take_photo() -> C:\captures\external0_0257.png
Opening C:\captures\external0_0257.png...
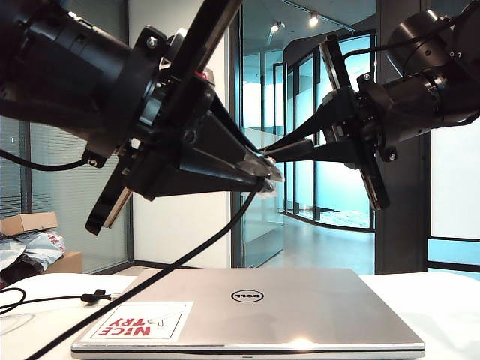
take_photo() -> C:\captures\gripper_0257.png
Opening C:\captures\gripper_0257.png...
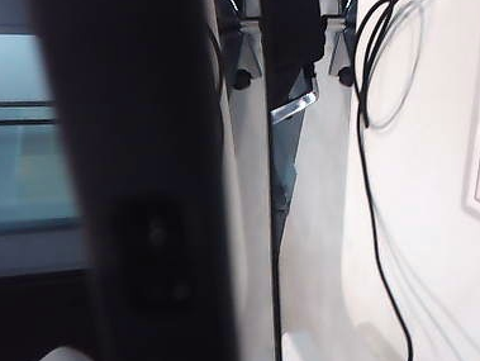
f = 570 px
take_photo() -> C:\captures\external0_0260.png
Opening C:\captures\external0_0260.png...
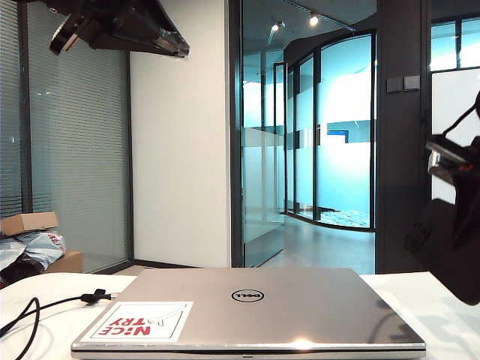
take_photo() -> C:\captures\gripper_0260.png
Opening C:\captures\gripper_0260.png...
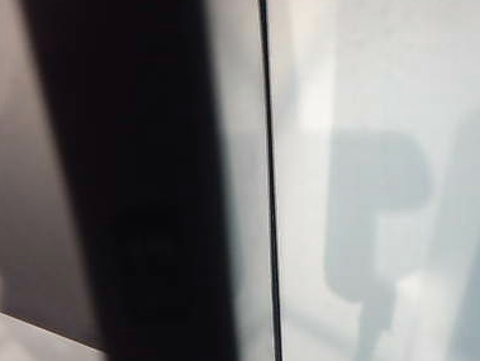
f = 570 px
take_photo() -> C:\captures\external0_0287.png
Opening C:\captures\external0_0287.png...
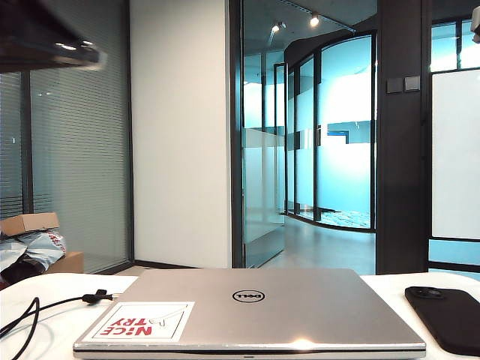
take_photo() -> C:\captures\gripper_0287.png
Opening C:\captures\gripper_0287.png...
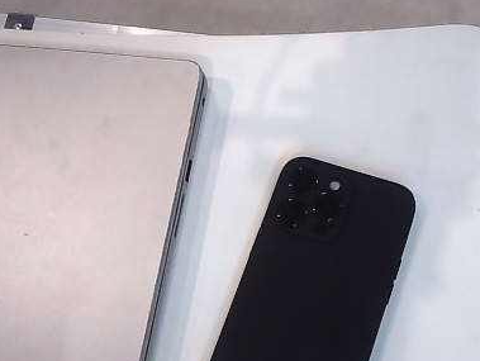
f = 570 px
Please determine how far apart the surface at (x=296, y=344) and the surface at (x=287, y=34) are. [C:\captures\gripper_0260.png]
About 0.11 m
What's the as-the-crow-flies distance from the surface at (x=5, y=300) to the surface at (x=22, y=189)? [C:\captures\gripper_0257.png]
About 0.80 m
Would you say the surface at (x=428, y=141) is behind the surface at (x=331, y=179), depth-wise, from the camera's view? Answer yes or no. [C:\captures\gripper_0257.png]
No
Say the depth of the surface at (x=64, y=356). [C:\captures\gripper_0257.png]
About 0.21 m
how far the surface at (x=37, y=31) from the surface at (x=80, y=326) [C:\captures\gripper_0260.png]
About 0.12 m
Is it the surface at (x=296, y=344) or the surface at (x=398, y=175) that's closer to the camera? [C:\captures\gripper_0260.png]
The surface at (x=398, y=175)
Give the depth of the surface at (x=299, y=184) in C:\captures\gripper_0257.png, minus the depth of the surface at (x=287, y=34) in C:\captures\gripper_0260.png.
2.29 m
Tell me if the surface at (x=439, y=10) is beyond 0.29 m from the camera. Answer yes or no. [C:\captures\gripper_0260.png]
No
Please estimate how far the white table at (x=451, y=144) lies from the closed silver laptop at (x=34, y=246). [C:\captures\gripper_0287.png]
About 0.24 m
